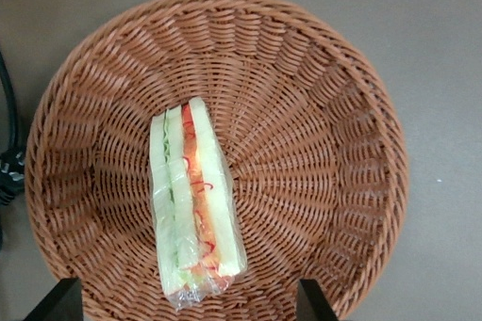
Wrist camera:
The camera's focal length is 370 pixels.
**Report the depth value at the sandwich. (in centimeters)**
23.7 cm.

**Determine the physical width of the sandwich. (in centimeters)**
5.4 cm.

